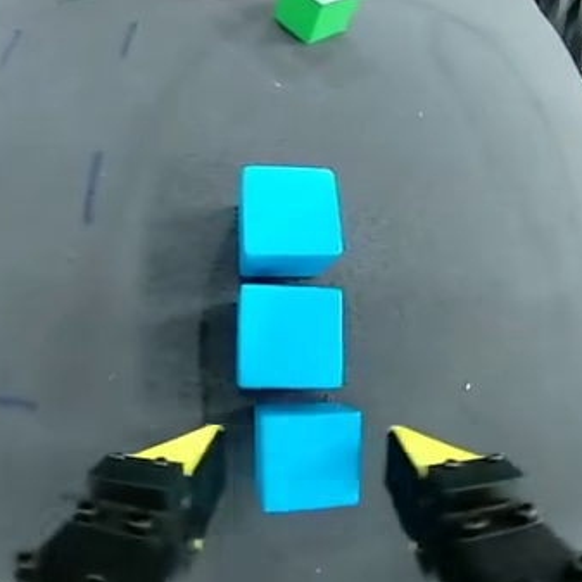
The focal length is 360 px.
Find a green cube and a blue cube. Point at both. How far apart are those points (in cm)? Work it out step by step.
Green cube: pixel (316, 2), depth ≈ 13.3 cm
Blue cube: pixel (291, 225), depth ≈ 10.9 cm
Gap across the image ≈ 11.9 cm
Depth gap = 13.3 - 10.9 = 2.4 cm
Total distance = √(gap across the image² + depth gap²) = √(11.9² + 2.4²) = 12.1 cm
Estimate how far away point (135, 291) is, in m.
0.123
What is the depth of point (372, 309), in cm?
14.2
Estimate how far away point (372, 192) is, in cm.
15.2
